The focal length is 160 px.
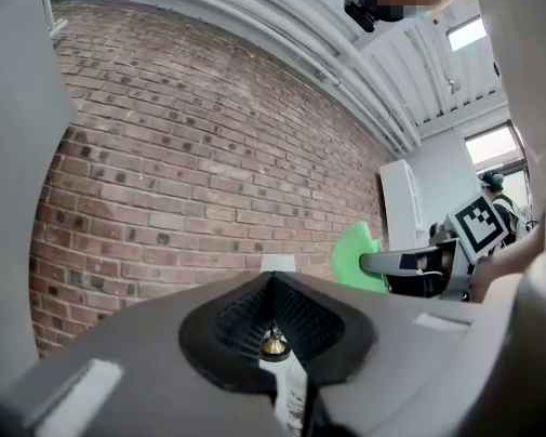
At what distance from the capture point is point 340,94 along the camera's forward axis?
4.374 feet

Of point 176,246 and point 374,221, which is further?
point 374,221

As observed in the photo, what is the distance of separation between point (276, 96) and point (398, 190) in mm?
1406

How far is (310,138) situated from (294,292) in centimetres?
109.1

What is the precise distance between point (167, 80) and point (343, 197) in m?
1.252

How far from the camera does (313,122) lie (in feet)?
3.394

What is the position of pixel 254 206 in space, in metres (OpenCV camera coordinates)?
(-0.080, -0.053, 0.699)

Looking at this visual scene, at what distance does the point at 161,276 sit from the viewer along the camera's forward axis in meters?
0.479

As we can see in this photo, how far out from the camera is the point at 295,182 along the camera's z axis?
854 mm

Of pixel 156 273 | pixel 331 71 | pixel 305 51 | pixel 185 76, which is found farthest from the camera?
pixel 331 71

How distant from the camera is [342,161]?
1.175 meters

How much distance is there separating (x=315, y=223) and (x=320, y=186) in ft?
0.792

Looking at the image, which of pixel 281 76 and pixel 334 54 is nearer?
pixel 281 76

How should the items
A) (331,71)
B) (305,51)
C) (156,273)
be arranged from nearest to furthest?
1. (156,273)
2. (305,51)
3. (331,71)

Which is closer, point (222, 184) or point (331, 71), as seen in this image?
point (222, 184)

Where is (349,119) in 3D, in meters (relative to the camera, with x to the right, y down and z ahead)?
(0.834, -1.040, 1.444)

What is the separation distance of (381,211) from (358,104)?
1.169 meters

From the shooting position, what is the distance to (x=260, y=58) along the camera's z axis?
83.1 centimetres

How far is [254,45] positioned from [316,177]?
1.138m

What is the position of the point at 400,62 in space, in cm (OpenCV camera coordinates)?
(151.8, -175.3, 106.0)

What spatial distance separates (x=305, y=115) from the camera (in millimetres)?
1001

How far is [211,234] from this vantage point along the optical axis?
587mm

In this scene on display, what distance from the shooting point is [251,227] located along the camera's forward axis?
68.0 centimetres
